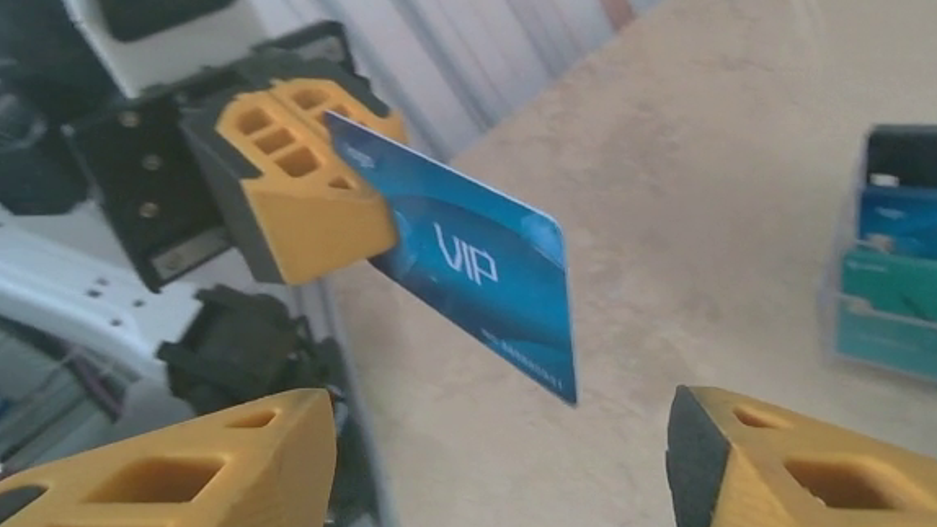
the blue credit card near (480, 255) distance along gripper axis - 5.6cm
